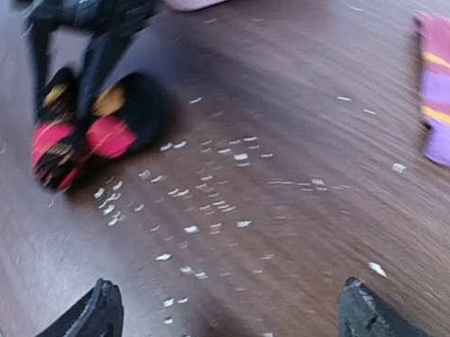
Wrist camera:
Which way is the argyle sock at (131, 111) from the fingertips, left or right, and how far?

0.07 m left

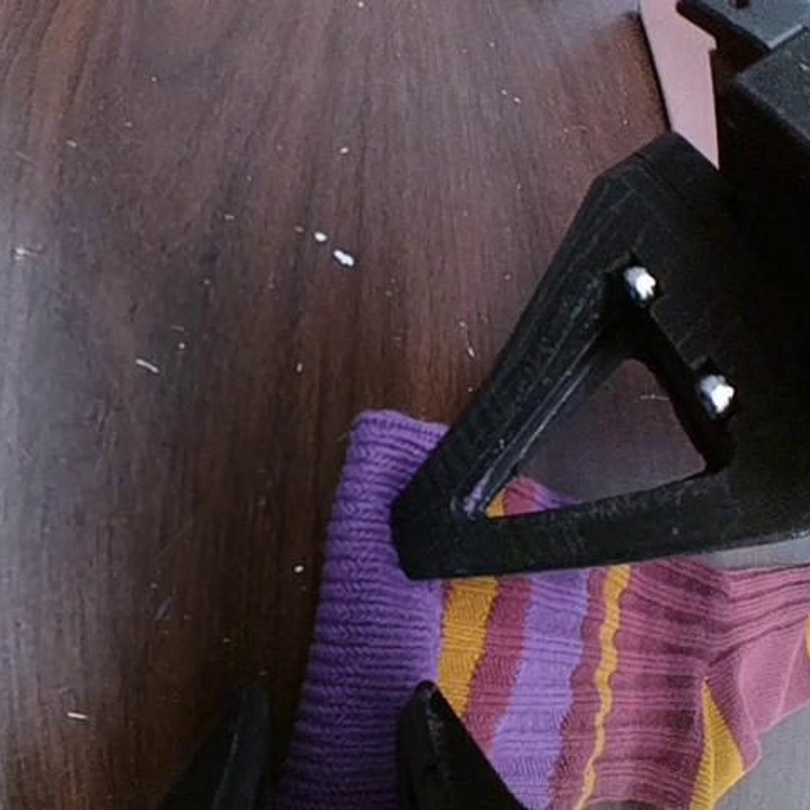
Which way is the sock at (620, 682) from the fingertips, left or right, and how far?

0.08 m right

